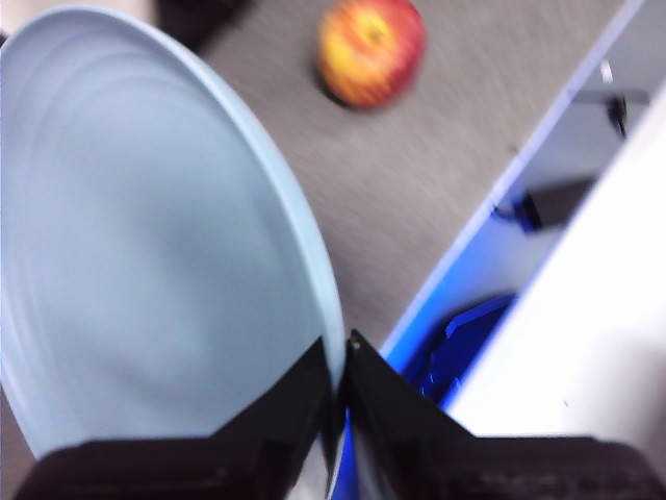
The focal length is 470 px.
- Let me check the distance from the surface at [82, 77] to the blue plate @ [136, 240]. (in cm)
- Approximately 5.9 centimeters.
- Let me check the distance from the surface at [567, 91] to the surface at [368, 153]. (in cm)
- Approximately 15.6 centimeters.
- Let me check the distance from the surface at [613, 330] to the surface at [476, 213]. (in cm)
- Approximately 12.0 centimeters.
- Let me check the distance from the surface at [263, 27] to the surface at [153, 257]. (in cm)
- Approximately 29.2 centimeters.
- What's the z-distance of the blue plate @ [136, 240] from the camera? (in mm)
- The depth is 179 millimeters.
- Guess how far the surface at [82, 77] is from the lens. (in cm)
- Close to 16.1 centimeters.
